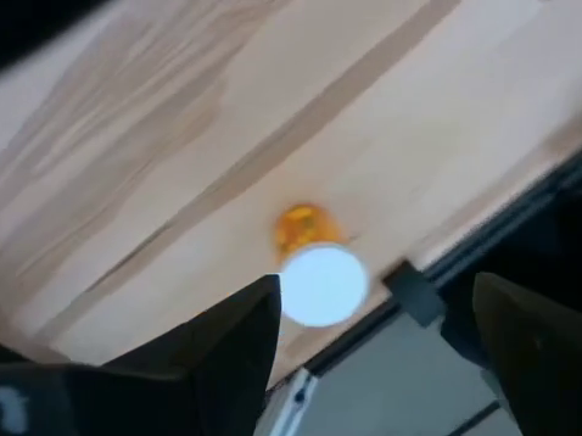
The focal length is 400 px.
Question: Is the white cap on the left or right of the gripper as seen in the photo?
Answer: left

